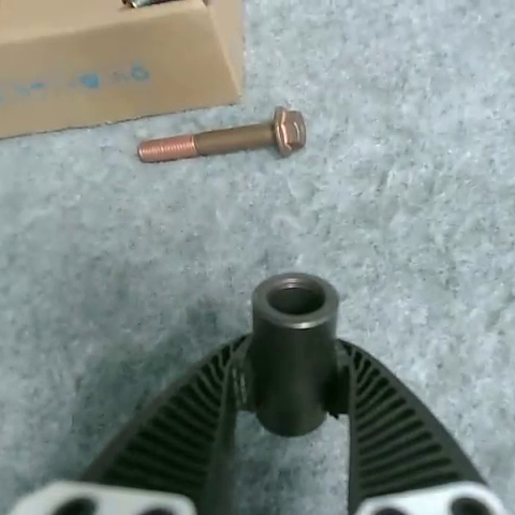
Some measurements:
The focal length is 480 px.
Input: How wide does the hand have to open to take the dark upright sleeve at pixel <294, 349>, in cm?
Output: 2.2 cm
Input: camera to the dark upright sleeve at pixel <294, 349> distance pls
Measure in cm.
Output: 10.7 cm
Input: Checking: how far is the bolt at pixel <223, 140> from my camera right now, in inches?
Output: 8.3 in
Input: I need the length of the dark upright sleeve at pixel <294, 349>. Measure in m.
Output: 0.041 m
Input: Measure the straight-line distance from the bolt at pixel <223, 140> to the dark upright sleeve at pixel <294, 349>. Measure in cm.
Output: 13.0 cm
